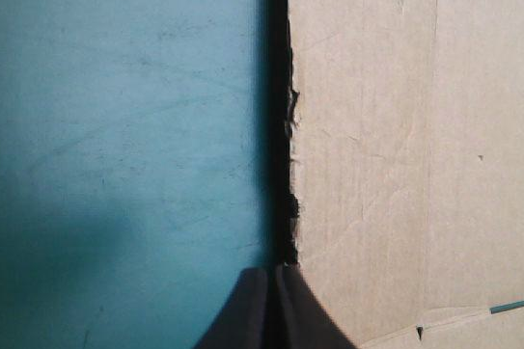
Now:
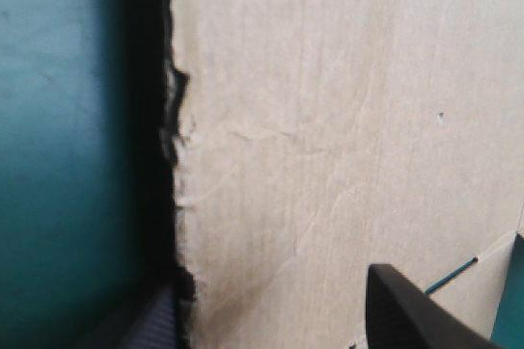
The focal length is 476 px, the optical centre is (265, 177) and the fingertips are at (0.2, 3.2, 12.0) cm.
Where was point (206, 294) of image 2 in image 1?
[305, 215]
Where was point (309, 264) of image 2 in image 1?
[373, 231]
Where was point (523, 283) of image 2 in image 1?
out of view
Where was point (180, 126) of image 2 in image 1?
[294, 117]
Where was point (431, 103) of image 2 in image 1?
[470, 147]
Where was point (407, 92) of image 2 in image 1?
[446, 135]
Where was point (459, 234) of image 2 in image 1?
[519, 265]
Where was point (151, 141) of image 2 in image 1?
[280, 127]
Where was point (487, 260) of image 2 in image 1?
out of view
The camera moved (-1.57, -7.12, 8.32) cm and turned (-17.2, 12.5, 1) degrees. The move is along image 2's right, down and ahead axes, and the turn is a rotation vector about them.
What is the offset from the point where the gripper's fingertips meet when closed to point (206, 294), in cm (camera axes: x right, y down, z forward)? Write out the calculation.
Match in image 1: (305, 215)
Lens distortion: small
Corrected for the turn = (305, 215) rotated by (17.2, -12.5, -1) degrees = (199, 70)
Shift in y = 70 - 294 = -224 px
Pixels from centre = 70 - 177 = -107 px
Depth = (focal length * move down - pixels from centre * move ahead) / shift = (476 * (-7.12) - (-107) * 8.32) / (-224) = (-3389.12 - (-890.24)) / (-224) = -2498.88 / (-224) = 11.2 cm
Right of the camera = (x - centre x) * depth / focal length = (206 - 265) * 11.2 / 476 = -1.4 cm
Down from the camera = (y - centre y) * depth / focal length = (294 - 177) * 11.2 / 476 = 2.8 cm
From the fingertips = (right, down, depth) - fingertips = (-1.4, 2.8, 11.2) - (0.2, 3.2, 12.0) = (-1.6, -0.4, -0.8) cm
Would the fingertips close on that exact spot? yes
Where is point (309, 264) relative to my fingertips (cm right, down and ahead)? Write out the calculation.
Match in image 1: (373, 231)
Lens distortion: small
Corrected for the turn = (373, 231) rotated by (17.2, -12.5, -1) degrees = (267, 86)
Shift in y = 86 - 264 = -178 px
Pixels from centre = 86 - 177 = -91 px
Depth = (focal length * move down - pixels from centre * move ahead) / shift = (476 * (-7.12) - (-91) * 8.32) / (-178) = (-3389.12 - (-757.12)) / (-178) = -2632 / (-178) = 14.8 cm
Right of the camera = (x - centre x) * depth / focal length = (309 - 265) * 14.8 / 476 = 1.4 cm
Down from the camera = (y - centre y) * depth / focal length = (264 - 177) * 14.8 / 476 = 2.7 cm
From the fingertips = (right, down, depth) - fingertips = (1.4, 2.7, 14.8) - (0.2, 3.2, 12.0) = (1.2, -0.5, 2.8) cm
Would the fingertips close on that exact spot? no
